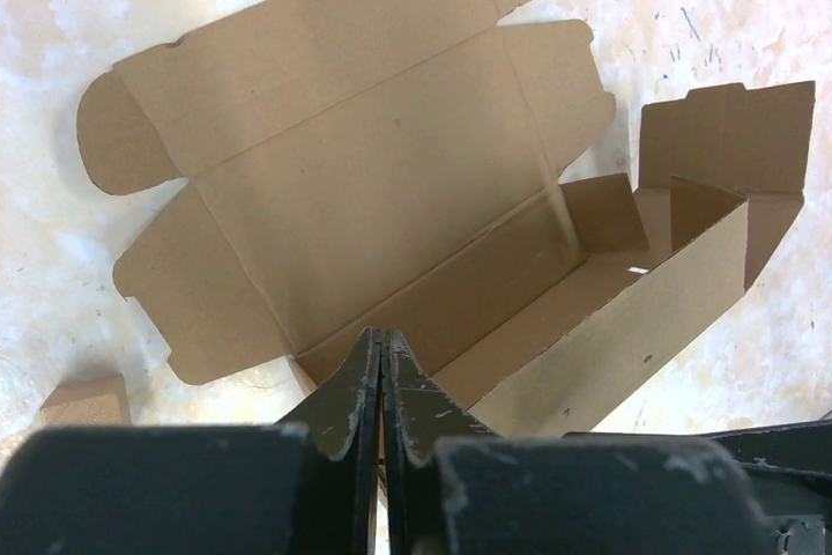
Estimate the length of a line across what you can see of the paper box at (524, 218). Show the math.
True size ≈ 31.1 cm
Endpoints: (81, 148), (768, 257)
Size in the image = √((768 - 81)² + (257 - 148)²) = 696 px
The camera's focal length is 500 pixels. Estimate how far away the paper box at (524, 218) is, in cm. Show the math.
Distance = focal length · true size / size in the image = 500 · 31.1 / 696 = 22.3 cm
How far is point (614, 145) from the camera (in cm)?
29.4
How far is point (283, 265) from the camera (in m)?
0.227
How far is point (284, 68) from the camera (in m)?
0.218
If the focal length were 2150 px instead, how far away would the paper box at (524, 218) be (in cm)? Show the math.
Distance = focal length · true size / size in the image = 2150 · 31.1 / 696 = 96.1 cm
